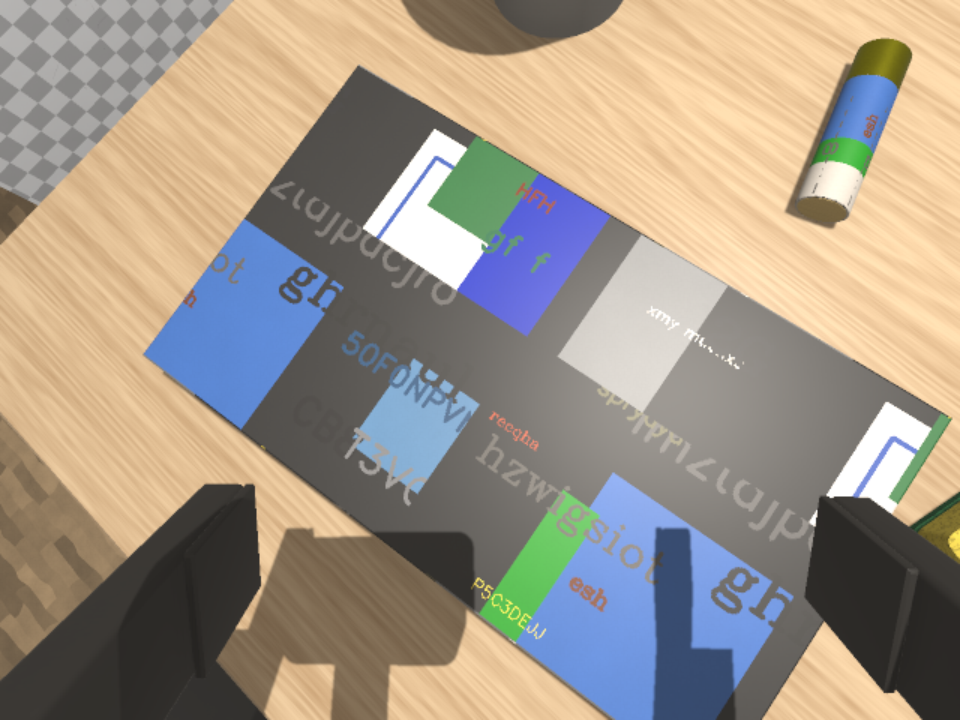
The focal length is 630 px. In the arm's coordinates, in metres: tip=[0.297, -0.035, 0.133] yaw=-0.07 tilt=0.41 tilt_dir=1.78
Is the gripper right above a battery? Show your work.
Battery: at (854, 131)
Going straight down, the gripper lands at: (543, 507)
Offset right in the picture ~ 0.107 m
Offset up in the picture ~ 0.131 m
Picture right, in the arm's axes = (cos(yaw), sin(yaw)) = (cos(-0.07), sin(-0.07)) = (0.998, -0.070)
Picture up, in the arm's axes = (-sin(yaw), cos(yaw)) = (0.070, 0.998)
Move = offset right * picture right + offset up * picture up = 0.107 * (0.998, -0.070) + 0.131 * (0.070, 0.998) = (0.116, 0.123) m
New position = tip + move = (0.297, -0.035) + (0.116, 0.123) = (0.413, 0.088) m
Length of the move = sqrt(0.116**2 + 0.123**2) = 0.169 m
Lined up (within 0.02 m)? 0.169 >= 0.02, so no
